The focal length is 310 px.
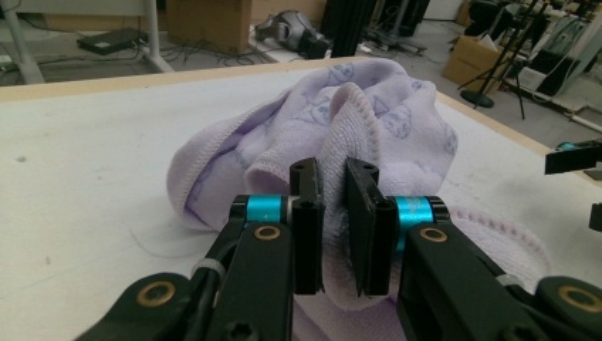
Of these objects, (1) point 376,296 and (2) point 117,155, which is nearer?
(1) point 376,296

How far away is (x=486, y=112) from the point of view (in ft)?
7.588

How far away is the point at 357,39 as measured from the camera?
4.483ft

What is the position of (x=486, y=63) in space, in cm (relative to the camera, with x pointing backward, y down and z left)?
(-248.4, -87.1, -150.0)

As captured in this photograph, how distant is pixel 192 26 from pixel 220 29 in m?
0.197

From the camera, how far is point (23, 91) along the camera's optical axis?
0.291 meters

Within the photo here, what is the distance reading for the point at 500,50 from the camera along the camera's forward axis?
2.444 metres

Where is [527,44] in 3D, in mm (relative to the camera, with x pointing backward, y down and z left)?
(-2776, -1142, -2053)

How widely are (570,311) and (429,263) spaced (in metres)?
0.022

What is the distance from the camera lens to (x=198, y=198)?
0.184m

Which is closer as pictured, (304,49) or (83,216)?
(83,216)

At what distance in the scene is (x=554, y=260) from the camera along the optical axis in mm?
255

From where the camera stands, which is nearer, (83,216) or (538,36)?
(83,216)

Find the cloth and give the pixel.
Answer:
(369,114)

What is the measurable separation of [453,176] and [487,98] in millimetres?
2599

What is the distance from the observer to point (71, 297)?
0.158 m

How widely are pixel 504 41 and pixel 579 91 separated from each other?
1.132m

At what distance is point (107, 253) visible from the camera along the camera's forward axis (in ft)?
0.592
